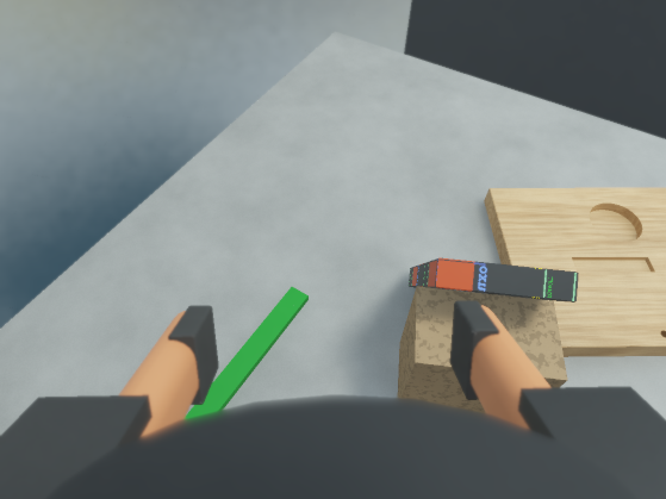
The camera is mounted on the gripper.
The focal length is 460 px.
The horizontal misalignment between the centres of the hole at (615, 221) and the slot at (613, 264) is 39 millimetres.
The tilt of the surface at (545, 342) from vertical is 90°.
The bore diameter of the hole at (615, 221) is 35 millimetres.
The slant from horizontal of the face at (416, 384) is 90°.
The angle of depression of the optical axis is 54°.
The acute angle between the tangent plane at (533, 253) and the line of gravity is 90°.
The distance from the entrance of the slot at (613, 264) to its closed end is 3 millimetres.
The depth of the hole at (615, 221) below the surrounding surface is 7 millimetres.
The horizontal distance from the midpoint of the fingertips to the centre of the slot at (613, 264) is 213 millimetres.
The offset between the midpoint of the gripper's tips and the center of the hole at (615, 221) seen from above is 246 millimetres.
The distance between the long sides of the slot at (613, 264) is 12 millimetres.
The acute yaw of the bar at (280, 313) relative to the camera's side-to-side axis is 57°.
